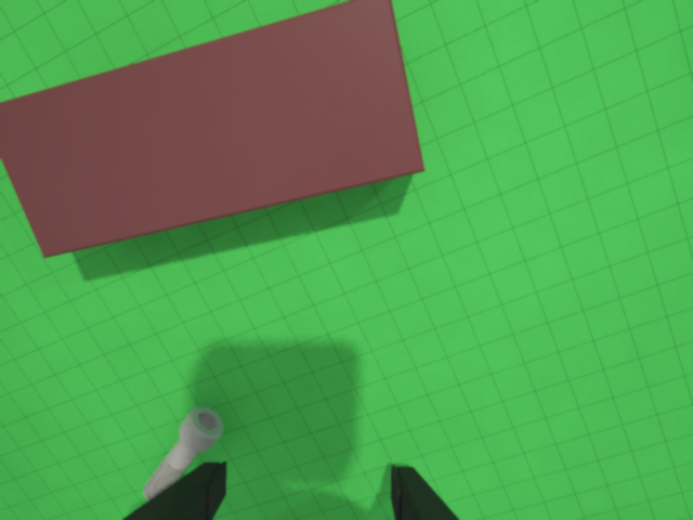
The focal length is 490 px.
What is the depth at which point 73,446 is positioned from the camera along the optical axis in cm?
17.2

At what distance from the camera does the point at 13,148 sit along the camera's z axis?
112 mm

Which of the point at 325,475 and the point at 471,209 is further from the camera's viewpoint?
the point at 325,475

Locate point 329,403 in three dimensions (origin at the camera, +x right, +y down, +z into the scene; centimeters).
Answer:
(-0.5, 4.6, 15.7)

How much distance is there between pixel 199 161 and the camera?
10.9 cm

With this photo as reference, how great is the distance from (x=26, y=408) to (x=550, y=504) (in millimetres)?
180

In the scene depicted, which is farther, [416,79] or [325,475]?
[325,475]

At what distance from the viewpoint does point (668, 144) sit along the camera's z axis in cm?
12.4

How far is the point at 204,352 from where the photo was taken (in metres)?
0.156

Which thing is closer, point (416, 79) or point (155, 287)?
point (416, 79)

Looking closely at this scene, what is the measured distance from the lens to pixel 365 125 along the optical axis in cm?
10.3

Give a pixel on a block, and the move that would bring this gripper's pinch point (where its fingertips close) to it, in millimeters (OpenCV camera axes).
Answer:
(214,129), offset (-17, -98, -48)

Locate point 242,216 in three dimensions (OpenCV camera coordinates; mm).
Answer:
(-30, -13, 141)

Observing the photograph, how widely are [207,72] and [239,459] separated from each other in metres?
0.126

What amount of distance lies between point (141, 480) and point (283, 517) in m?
0.052

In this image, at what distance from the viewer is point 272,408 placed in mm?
160

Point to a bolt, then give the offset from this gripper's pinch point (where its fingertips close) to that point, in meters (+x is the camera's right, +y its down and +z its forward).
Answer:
(192, 441), offset (-0.036, -0.013, -0.003)

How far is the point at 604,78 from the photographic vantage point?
0.397ft
